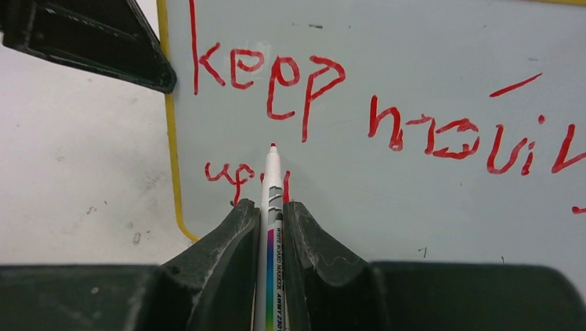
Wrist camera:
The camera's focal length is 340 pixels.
- Calculate the distance from the point at (14, 217) to the point at (93, 250). [m]
- Around 0.099 meters.
- Quick sanity check: the point at (93, 250) more than 0.23 meters out from the camera? (Y/N)
- Y.
- Measure the point at (81, 178) to the point at (413, 76), straight line. [m]
- Around 0.331 meters.
- Looking at this photo, would you say the point at (501, 229) is nearer to the camera than the point at (81, 178)? (Y/N)
- Y.
- How far back from the lens is the point at (397, 121), in m?
- Around 0.190 meters.
- Which lies at a shorter distance from the camera: the point at (14, 217) or the point at (66, 52)?
- The point at (66, 52).
- Compute the depth of the point at (413, 76) in camera coordinates. [m]
- Around 0.177 meters.
